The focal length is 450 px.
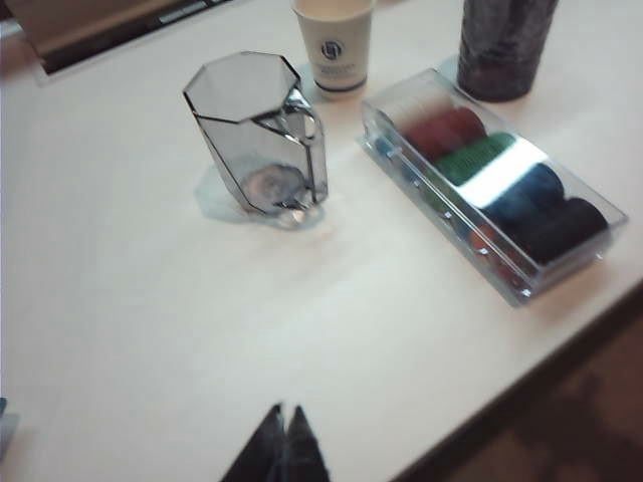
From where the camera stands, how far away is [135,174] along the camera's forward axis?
42.3 centimetres

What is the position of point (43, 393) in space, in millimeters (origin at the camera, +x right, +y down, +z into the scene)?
(-191, 101, 305)

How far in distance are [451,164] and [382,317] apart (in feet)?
0.406

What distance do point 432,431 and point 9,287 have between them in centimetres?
33.4

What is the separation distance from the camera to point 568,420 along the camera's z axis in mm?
999

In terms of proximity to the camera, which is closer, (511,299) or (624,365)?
(511,299)

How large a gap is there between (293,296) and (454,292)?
4.46 inches

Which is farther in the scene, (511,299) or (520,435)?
(520,435)

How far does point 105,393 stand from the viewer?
0.985ft

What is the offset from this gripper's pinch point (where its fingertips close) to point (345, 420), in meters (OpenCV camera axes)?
(0.018, 0.069, 0.179)

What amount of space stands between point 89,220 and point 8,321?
3.94 inches

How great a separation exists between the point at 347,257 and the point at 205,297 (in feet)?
0.357

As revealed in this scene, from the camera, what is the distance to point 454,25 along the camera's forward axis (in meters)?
0.512

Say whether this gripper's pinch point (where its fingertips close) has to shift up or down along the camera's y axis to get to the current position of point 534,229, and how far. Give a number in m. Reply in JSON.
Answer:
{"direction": "up", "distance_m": 0.046}

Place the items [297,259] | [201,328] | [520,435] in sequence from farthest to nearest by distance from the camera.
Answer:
[520,435]
[297,259]
[201,328]

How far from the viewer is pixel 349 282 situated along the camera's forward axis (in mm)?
331

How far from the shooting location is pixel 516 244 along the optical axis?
28.7 centimetres

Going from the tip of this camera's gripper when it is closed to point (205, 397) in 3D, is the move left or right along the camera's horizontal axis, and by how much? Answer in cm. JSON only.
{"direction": "left", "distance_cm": 7.0}

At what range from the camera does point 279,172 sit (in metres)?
0.332

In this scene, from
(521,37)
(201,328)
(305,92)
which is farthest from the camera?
(305,92)

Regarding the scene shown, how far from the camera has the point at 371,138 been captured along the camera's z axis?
40.4 centimetres

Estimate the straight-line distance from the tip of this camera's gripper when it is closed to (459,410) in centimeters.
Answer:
20.6

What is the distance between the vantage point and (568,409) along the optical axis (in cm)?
101.5

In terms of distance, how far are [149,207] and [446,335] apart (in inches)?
10.57

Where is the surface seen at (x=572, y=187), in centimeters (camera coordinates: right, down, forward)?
(16.3, -3.7, 31.0)

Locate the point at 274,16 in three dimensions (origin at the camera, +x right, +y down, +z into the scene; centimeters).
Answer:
(-6.8, -27.8, 56.5)
